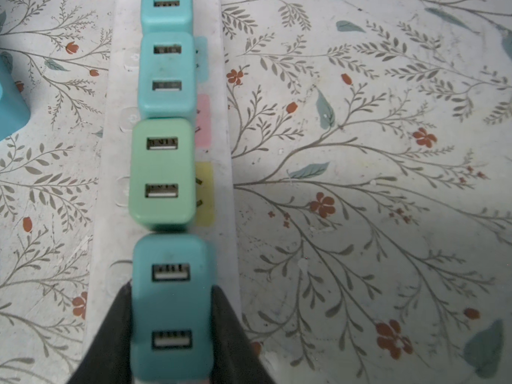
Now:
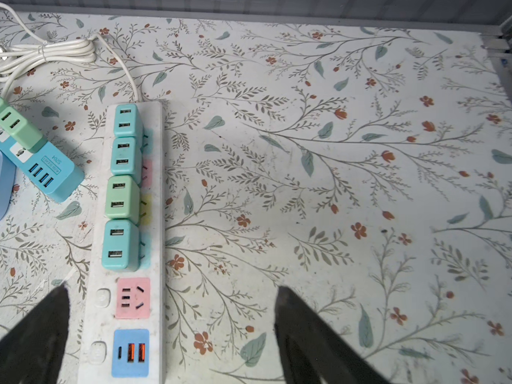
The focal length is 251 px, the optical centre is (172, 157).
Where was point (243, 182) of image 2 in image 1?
[412, 78]
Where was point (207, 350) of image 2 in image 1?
[403, 350]
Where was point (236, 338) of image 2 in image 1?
[451, 329]
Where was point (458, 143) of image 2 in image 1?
out of view
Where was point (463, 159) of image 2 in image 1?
out of view
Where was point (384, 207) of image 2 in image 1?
out of view
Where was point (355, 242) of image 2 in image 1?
out of view
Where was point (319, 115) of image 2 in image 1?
out of view
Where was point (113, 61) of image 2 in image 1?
out of view
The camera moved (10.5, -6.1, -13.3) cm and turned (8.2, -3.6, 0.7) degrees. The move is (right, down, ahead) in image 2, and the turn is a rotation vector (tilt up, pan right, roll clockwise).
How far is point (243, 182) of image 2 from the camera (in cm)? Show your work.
In image 1: (412, 78)
Lens distortion: small
With the camera's turn undone = (412, 78) rotated by (-8.2, 3.6, -0.7) degrees = (434, 109)
Disparity in x = 434 - 243 = 191 px
Pixels from centre = 434 - 172 = 262 px
Depth = (focal length * move right - pixels from centre * move ahead) / disparity = (251 * 10.5 - 262 * (-13.3)) / 191 = (2635.5 - (-3484.6)) / 191 = 6120.1 / 191 = 32.0 cm
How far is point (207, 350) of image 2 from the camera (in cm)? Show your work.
In image 1: (403, 350)
Lens distortion: small, but non-square pixels can throw off triangulation
Depth by eye ~ 25.1 cm
